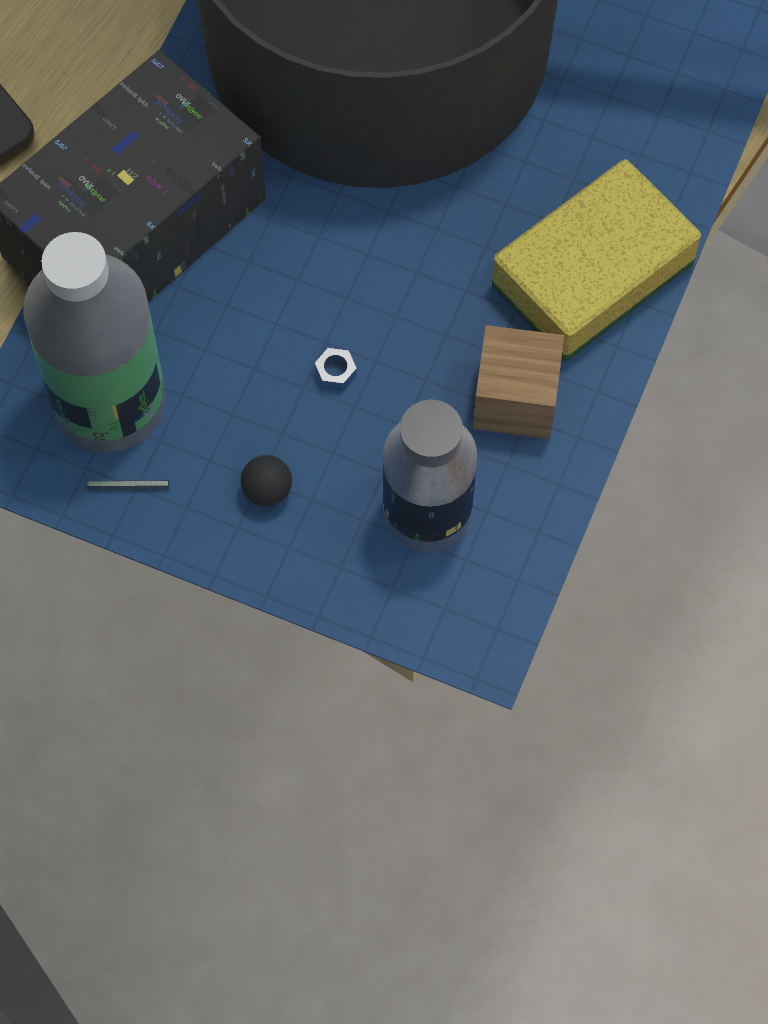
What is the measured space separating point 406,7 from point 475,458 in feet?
1.046

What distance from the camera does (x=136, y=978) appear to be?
6.464ft

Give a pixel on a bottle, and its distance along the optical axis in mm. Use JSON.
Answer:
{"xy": [95, 345], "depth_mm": 1138}

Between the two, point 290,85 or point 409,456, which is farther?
point 290,85

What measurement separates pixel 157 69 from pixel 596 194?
0.242 metres

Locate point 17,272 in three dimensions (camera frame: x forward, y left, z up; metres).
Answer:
(1.284, 0.199, 0.130)

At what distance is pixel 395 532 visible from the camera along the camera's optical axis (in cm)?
121.5

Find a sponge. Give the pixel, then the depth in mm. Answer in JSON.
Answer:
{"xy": [595, 258], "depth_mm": 1248}

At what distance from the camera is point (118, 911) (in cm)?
199.2

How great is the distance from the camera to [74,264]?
1110 mm

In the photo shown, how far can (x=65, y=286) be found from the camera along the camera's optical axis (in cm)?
110.5

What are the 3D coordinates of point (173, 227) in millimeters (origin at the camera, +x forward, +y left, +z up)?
(1234, 110, 148)

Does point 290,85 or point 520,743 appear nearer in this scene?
point 290,85

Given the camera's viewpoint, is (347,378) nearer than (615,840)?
Yes

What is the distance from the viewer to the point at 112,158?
123.3 centimetres

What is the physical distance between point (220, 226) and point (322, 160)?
0.217 ft

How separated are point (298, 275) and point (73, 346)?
184 mm

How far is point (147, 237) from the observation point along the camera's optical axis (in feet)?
3.999

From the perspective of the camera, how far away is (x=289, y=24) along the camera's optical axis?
1338mm
